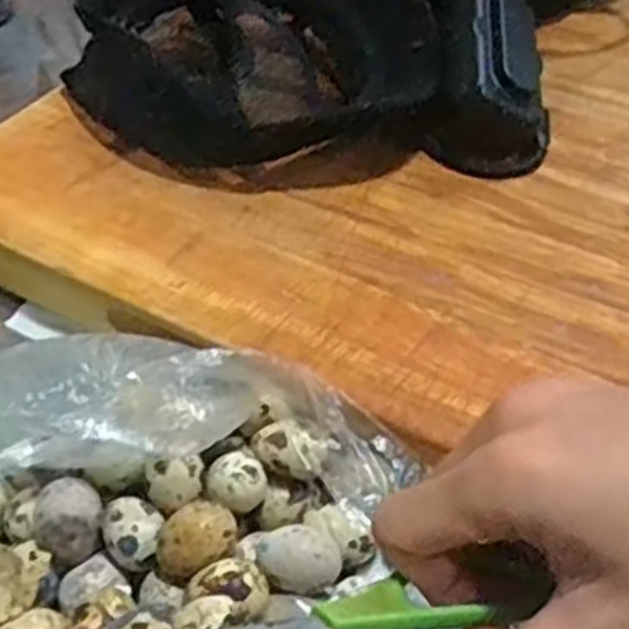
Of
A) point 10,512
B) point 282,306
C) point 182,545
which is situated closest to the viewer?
point 182,545

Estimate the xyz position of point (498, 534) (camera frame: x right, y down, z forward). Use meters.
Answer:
(0.053, 0.063, 0.259)

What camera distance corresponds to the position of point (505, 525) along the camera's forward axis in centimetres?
25.7

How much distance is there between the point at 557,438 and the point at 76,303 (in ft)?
0.887

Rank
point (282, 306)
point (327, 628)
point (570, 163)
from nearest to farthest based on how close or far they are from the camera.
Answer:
point (327, 628), point (282, 306), point (570, 163)

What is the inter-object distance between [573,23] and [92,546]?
429mm

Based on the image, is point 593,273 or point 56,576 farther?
point 593,273

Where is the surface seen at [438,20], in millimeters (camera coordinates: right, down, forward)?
(69, -164, 502)

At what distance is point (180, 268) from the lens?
0.435 meters

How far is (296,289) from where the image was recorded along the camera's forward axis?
0.419 meters

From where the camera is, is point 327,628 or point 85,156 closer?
point 327,628

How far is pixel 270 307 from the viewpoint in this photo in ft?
1.349

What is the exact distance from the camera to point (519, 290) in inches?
16.11

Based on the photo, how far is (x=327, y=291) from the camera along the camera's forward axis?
0.416 metres

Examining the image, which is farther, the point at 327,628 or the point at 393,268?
the point at 393,268

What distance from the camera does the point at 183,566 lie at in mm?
335

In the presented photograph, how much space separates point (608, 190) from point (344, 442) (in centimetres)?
20.3

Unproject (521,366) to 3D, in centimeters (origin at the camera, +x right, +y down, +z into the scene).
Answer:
(8.7, 2.2, 37.8)

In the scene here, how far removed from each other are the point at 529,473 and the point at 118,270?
0.804ft

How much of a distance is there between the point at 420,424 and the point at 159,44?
32.1 centimetres

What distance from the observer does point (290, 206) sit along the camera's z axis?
46.3cm

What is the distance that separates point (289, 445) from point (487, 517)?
0.376ft

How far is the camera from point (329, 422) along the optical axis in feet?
1.187
